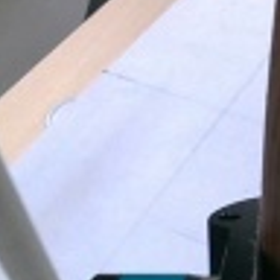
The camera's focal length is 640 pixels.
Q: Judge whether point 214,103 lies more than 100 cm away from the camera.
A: nope
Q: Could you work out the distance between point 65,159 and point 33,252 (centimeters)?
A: 28.8 cm
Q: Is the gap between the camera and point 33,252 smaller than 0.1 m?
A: nope
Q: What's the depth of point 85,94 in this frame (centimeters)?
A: 61.1 cm
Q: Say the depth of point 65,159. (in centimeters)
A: 55.8 cm
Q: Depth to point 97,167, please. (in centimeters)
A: 54.4 cm
